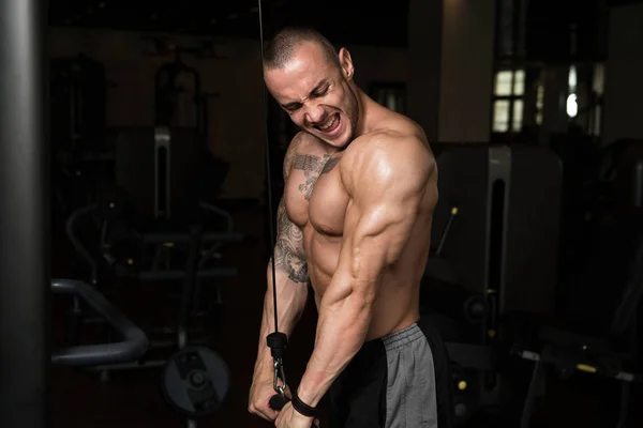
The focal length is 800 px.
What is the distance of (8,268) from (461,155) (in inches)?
74.8

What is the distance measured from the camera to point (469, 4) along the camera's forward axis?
4.67 metres

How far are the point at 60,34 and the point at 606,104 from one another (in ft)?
17.7

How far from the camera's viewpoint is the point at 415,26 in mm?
5012

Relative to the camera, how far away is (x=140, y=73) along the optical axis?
866 cm

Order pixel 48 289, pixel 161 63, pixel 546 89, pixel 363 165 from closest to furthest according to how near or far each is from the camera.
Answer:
pixel 48 289 → pixel 363 165 → pixel 546 89 → pixel 161 63

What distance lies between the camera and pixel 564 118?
6672mm

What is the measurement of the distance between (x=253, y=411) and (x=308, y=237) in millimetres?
329

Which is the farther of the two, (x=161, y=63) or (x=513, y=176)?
(x=161, y=63)

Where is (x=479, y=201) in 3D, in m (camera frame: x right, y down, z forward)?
(0.50, -0.04, 2.54)

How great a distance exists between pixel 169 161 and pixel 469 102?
6.64ft

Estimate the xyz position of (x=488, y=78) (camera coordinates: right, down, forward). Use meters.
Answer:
(0.99, -0.80, 4.76)

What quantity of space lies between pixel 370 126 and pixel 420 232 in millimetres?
202

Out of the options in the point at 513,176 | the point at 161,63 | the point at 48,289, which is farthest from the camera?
the point at 161,63

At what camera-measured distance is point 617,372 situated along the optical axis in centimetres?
231

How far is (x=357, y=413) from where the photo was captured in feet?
4.77

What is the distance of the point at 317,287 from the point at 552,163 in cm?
140

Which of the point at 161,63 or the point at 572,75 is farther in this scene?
the point at 161,63

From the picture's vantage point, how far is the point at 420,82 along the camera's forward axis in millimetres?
4977

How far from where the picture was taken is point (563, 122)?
6672 mm

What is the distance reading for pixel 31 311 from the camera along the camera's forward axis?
84 centimetres

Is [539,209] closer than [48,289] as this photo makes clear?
No

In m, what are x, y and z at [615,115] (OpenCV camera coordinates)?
(2.63, -0.89, 7.19)
